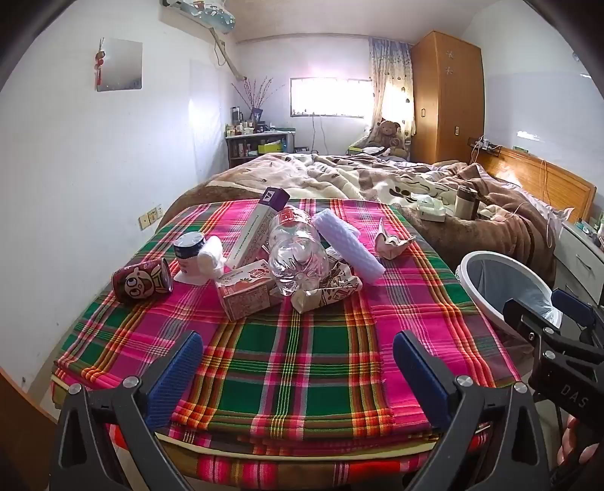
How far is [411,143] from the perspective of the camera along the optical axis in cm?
225.2

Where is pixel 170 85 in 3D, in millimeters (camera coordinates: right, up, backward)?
(-969, 1353, -1141)

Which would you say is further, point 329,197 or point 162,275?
point 329,197

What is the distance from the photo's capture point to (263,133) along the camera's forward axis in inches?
85.47

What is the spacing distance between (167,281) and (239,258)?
107 millimetres

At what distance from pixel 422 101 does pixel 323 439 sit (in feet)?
8.986

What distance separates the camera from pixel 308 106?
2281 mm

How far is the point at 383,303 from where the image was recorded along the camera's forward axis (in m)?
0.269

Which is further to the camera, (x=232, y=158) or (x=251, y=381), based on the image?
(x=232, y=158)

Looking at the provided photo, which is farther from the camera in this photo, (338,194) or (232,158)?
(232,158)

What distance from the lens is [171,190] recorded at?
1485 mm

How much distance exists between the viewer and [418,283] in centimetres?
30.0

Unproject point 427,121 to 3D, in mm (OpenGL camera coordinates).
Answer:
(1283, 1454, -1753)

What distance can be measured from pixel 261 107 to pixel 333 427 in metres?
3.009

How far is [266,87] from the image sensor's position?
7.073 ft

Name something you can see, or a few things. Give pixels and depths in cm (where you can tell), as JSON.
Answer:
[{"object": "white roll", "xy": [348, 246], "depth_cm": 28.2}, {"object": "plaid cloth", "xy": [295, 362], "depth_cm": 20.4}, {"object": "red can", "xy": [142, 280], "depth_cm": 25.4}, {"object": "crumpled paper", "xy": [392, 243], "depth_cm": 32.8}, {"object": "small carton", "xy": [247, 291], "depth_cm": 24.3}, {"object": "clear bottle", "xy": [298, 257]}]

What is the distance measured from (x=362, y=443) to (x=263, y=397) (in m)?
0.090

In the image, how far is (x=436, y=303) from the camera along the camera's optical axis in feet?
0.852
